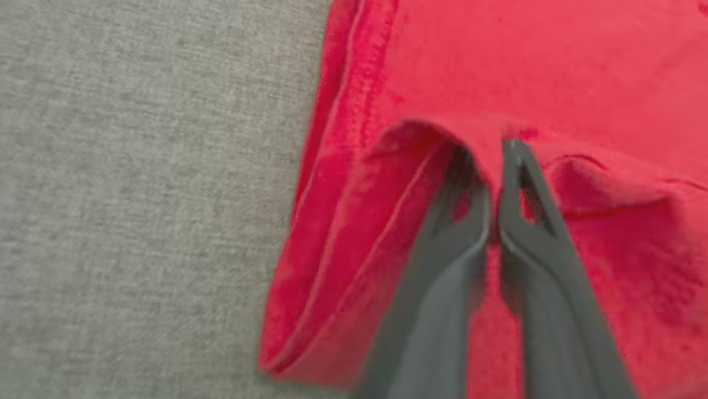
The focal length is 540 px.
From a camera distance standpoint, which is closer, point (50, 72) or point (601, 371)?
point (601, 371)

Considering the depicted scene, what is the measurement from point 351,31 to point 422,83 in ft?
0.090

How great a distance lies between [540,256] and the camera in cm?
7.5

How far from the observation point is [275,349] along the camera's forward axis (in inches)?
4.61

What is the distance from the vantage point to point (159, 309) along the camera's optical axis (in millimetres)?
116

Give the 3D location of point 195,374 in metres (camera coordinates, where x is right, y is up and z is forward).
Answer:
(-0.029, -0.033, 0.114)

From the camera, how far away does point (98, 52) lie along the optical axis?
130 millimetres

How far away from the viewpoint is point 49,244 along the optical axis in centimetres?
11.4

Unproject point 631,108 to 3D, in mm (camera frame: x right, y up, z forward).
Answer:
(113, 36, 199)

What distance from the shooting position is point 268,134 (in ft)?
0.446

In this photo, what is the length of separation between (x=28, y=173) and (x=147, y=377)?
0.045 meters

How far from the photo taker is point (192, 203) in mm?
125

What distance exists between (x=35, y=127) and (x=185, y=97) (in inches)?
1.14

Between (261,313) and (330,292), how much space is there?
16mm

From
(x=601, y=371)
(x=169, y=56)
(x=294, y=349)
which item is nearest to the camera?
(x=601, y=371)

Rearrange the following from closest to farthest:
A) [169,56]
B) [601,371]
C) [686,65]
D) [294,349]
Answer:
1. [601,371]
2. [294,349]
3. [169,56]
4. [686,65]

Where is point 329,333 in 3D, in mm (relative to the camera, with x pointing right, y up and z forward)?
(-4, -26, 114)

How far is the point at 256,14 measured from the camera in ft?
0.488

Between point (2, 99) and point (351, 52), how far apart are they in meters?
0.075

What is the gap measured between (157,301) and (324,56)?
73mm

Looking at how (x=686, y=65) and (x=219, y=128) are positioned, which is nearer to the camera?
(x=219, y=128)

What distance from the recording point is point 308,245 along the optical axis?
0.123 metres

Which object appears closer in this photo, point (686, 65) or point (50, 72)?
point (50, 72)
